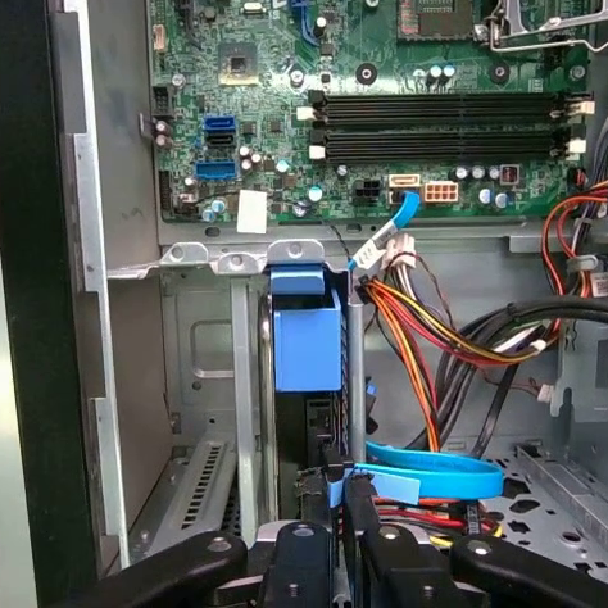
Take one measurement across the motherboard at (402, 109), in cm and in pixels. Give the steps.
True span ≈ 24.0 cm
Edge pixels: (153, 109), (589, 109)
Span in pixels = 589 − 153 = 436 px
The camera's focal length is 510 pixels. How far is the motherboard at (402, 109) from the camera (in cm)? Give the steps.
Depth = focal length × true span ÷ span in pixels = 510 × 24.0 ÷ 436 = 28.1 cm
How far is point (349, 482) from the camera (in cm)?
15.6
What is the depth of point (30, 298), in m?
0.144
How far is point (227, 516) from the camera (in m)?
0.234
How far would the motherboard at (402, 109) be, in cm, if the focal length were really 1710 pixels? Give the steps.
Depth = focal length × true span ÷ span in pixels = 1710 × 24.0 ÷ 436 = 94.1 cm
